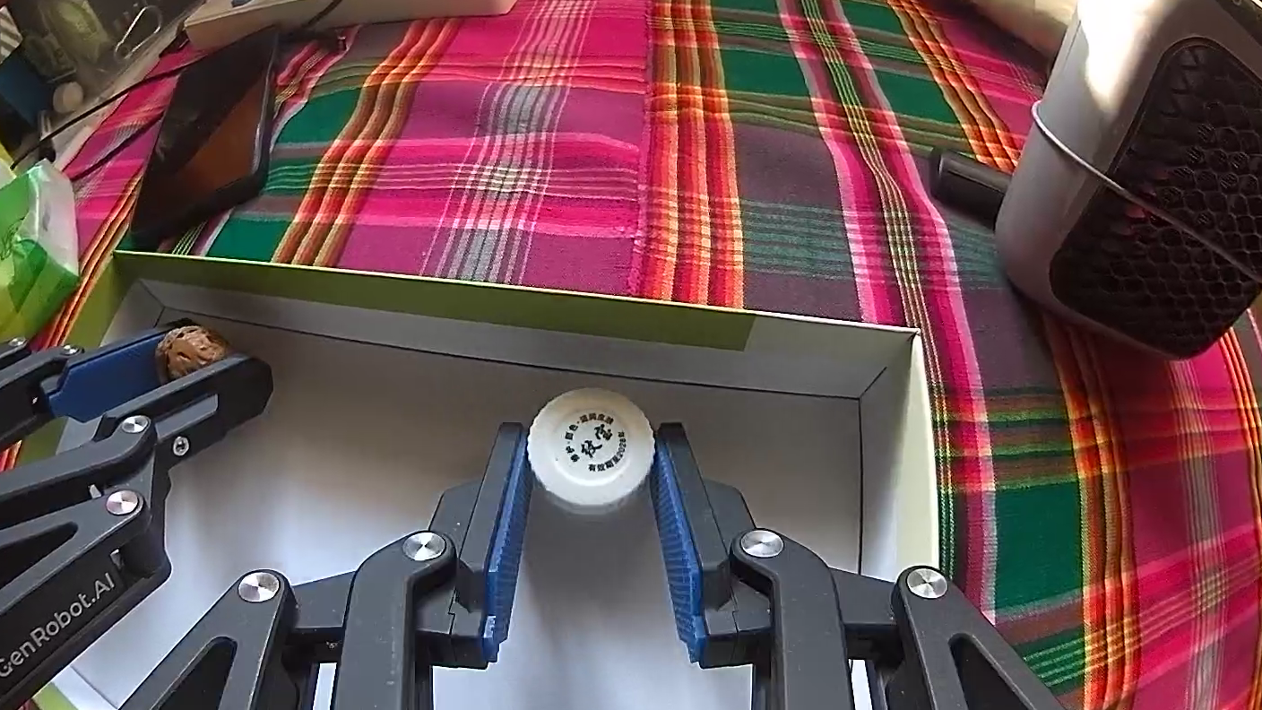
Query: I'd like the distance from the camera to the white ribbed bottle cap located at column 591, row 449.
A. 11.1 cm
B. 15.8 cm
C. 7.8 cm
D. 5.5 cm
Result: A
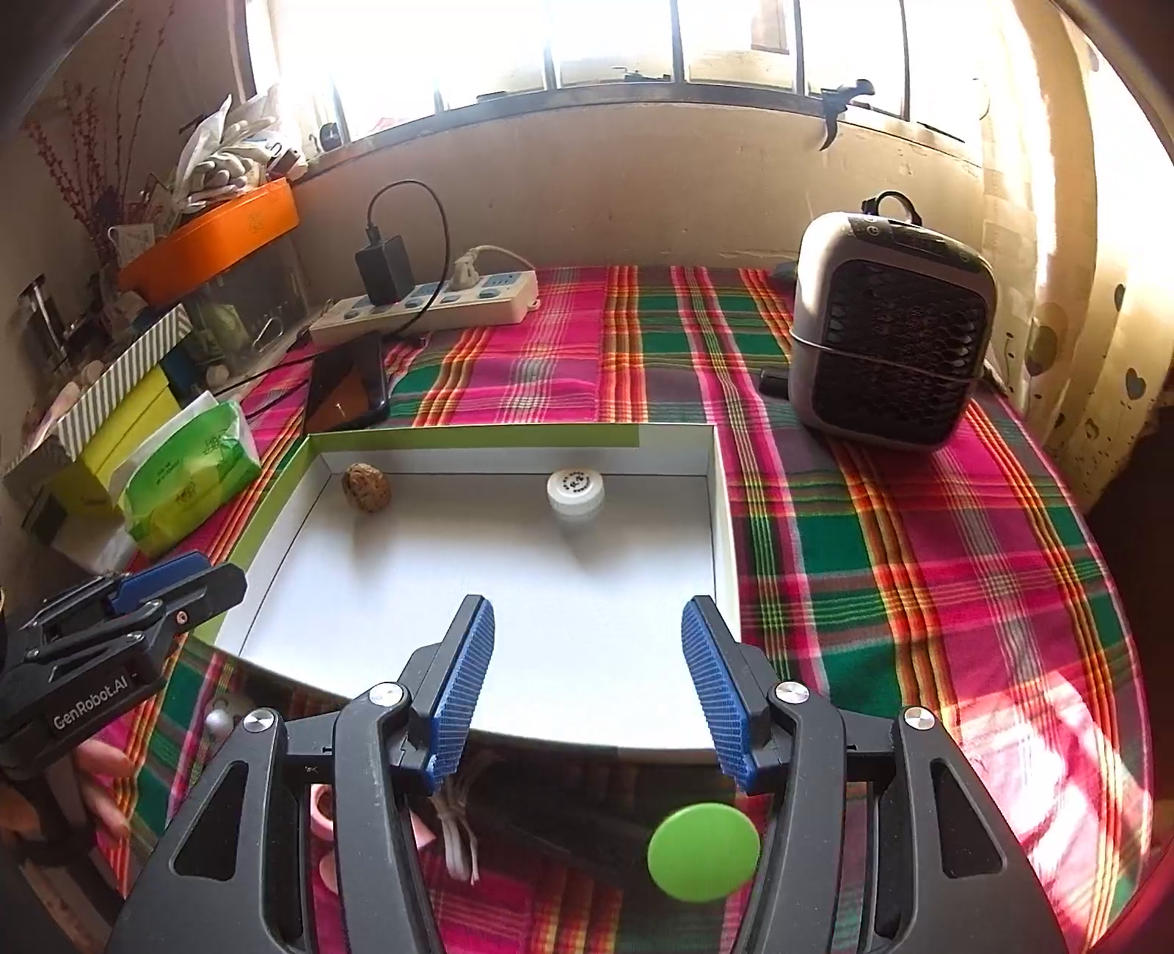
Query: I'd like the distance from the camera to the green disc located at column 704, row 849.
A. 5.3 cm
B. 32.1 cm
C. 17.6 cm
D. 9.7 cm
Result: D
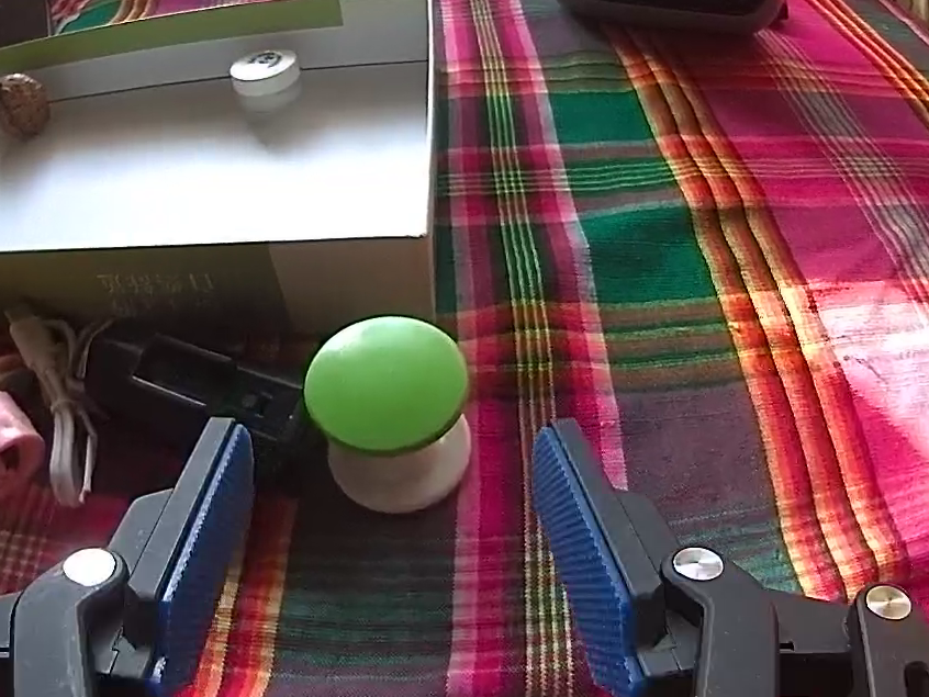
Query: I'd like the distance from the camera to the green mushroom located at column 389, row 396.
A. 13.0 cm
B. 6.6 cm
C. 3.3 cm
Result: A
